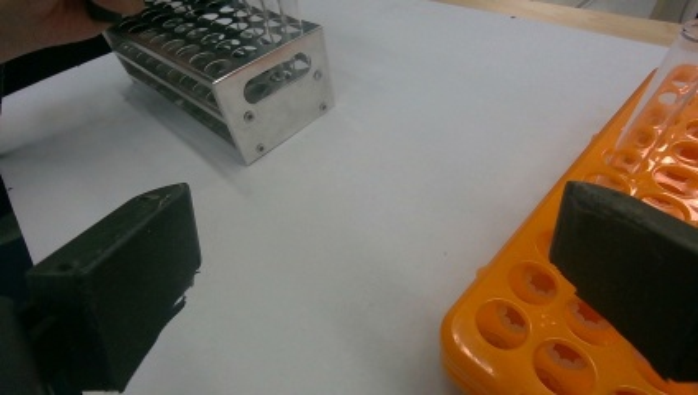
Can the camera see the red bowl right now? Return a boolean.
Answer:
False
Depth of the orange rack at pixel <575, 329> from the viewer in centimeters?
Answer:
12.7 cm.
